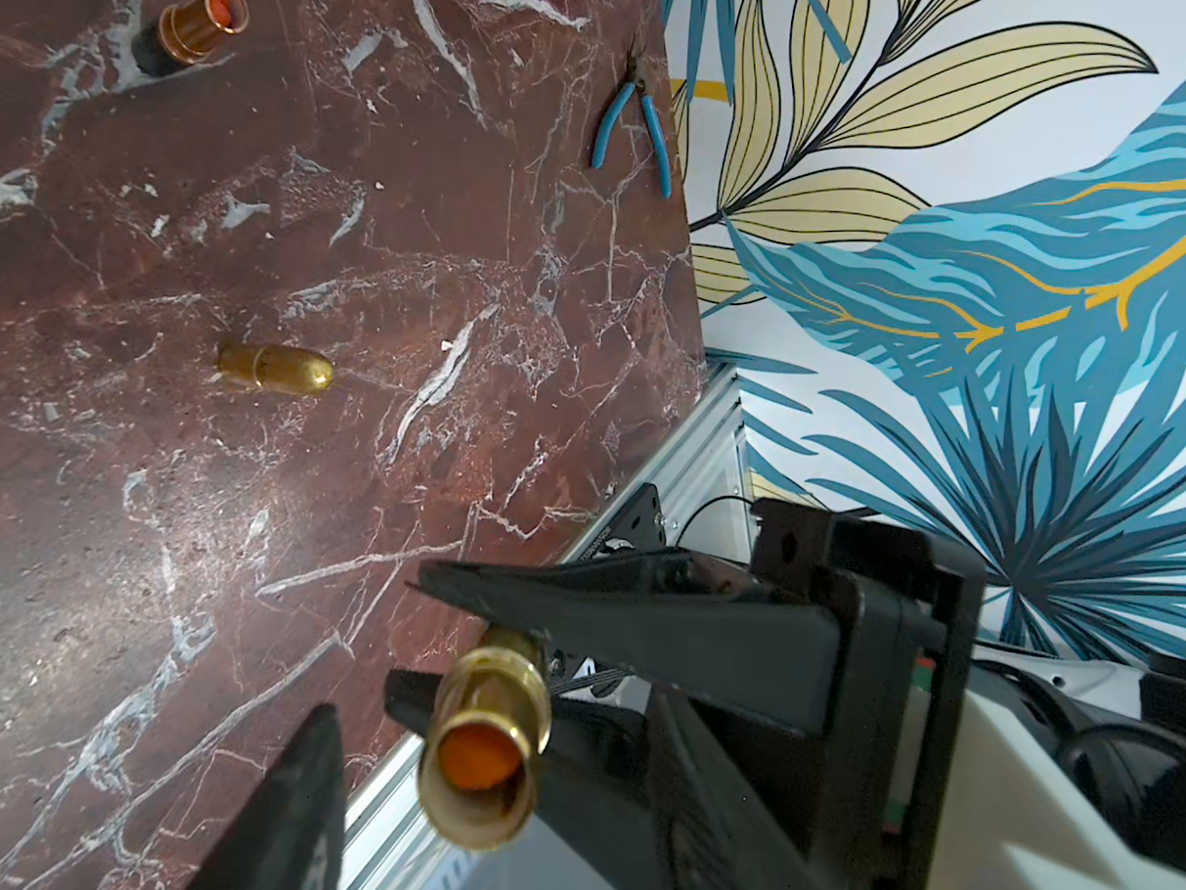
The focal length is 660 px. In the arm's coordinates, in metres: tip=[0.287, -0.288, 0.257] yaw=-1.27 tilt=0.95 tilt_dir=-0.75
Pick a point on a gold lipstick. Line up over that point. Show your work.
Gold lipstick: at (482, 751)
Going straight down, the gripper lands at: (482, 718)
Error right in the picture ≈ 0.000 m
Error up in the picture ≈ -0.005 m
Picture right, in the arm's axes = (cos(yaw), sin(yaw)) = (cos(-1.27), sin(-1.27)) = (0.296, -0.955)
Picture up, in the arm's axes = (-sin(yaw), cos(yaw)) = (0.955, 0.296)
Move = error right × picture right + error up × picture up = 0.000 × (0.296, -0.955) + (-0.005) × (0.955, 0.296) = (-0.005, -0.001) m
Goal = tip + move = (0.287, -0.288) + (-0.005, -0.001) = (0.282, -0.289) m
Distance to move = √((-0.005)² + (-0.001)²) = 0.005 m
Lined up before the move (within 0.02 m)? 0.005 < 0.02, so yes
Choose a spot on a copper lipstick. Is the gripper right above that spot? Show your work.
Copper lipstick: at (189, 27)
Going straight down, the gripper lands at: (482, 718)
Error right in the picture ≈ 0.048 m (as if seen from straight overhead; perspective puts the point's pixel left of the landing spot)
Error up in the picture ≈ 0.157 m
Picture right, in the arm's axes = (cos(yaw), sin(yaw)) = (cos(-1.27), sin(-1.27)) = (0.296, -0.955)
Picture up, in the arm's axes = (-sin(yaw), cos(yaw)) = (0.955, 0.296)
Move = error right × picture right + error up × picture up = 0.048 × (0.296, -0.955) + 0.157 × (0.955, 0.296) = (0.164, 0.001) m
Goal = tip + move = (0.287, -0.288) + (0.164, 0.001) = (0.451, -0.287) m
Distance to move = √(0.164² + 0.001²) = 0.164 m
Lined up (within 0.02 m)? 0.164 ≥ 0.02, so no
